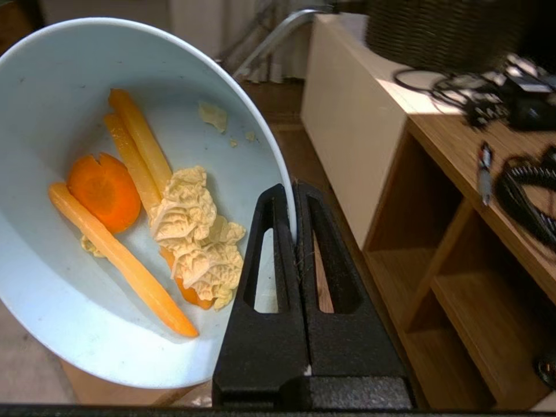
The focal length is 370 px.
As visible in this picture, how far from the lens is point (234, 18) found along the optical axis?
159.6 cm

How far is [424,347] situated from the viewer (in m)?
0.62

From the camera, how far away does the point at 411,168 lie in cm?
65.2

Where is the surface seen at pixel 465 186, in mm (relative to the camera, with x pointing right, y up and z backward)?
(230, 27, -478)

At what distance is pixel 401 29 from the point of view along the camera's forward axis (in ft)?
2.43

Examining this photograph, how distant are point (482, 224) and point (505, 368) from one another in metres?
0.17

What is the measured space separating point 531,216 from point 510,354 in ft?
0.58

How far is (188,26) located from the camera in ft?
5.36

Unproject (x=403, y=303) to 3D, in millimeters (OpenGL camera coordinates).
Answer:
(224, -173, -695)

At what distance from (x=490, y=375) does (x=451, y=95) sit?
44.8 cm

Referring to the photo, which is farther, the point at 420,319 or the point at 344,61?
the point at 344,61

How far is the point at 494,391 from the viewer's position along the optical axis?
0.43 metres

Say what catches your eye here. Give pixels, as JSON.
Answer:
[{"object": "scraps", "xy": [107, 193]}]

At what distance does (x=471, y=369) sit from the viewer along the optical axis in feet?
1.96

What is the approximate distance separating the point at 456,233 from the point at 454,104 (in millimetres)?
256

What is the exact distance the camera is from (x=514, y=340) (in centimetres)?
47.4

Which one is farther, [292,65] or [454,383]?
[292,65]

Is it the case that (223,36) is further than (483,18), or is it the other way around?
(223,36)
